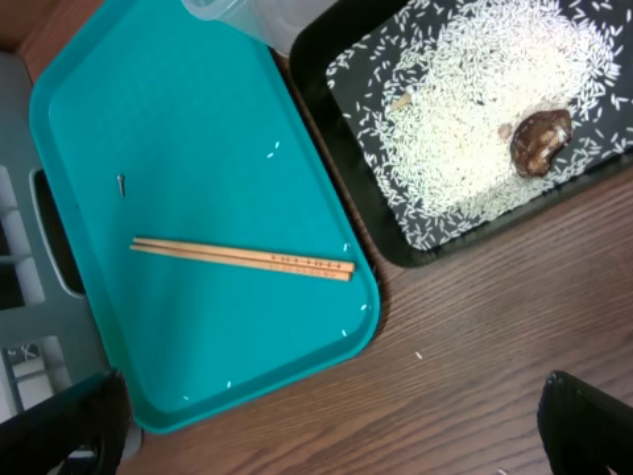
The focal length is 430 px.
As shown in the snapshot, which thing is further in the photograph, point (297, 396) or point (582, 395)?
point (297, 396)

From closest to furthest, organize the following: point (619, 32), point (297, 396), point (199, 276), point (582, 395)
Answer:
point (582, 395), point (619, 32), point (297, 396), point (199, 276)

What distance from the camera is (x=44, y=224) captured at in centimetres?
46.5

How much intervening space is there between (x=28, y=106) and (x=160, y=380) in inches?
14.04

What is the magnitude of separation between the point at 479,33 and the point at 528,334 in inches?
8.04

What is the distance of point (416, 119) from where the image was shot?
305mm

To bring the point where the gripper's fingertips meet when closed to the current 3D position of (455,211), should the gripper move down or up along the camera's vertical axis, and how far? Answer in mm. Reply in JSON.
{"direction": "up", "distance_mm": 52}

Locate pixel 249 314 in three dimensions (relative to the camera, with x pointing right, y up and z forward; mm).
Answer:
(-58, -68, 379)

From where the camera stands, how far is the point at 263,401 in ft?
1.250

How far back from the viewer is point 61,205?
48.0 cm

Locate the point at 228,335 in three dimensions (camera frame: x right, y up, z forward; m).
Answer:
(-0.079, -0.089, 0.391)

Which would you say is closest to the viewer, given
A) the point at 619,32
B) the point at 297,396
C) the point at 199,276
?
the point at 619,32

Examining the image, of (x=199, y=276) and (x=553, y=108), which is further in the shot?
(x=199, y=276)

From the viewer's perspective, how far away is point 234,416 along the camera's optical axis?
0.397m

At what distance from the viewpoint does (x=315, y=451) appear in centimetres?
35.8

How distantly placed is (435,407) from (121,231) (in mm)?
349

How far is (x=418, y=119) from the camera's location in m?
0.304

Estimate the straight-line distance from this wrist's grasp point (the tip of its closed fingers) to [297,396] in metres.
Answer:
0.288

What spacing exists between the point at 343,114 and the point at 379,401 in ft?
0.737

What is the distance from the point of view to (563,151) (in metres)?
0.262

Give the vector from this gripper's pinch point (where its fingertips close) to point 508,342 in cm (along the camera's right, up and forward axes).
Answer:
(12.6, -3.6, 18.8)

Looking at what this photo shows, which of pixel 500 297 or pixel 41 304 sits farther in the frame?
pixel 41 304

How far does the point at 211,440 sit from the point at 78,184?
31.1 cm

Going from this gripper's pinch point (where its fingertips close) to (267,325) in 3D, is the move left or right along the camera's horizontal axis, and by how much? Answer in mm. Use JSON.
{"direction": "left", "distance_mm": 46}

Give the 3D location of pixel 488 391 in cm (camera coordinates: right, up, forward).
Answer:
(11.9, -10.6, 29.1)

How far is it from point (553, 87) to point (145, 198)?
36.9 centimetres

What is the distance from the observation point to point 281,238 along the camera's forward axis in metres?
0.362
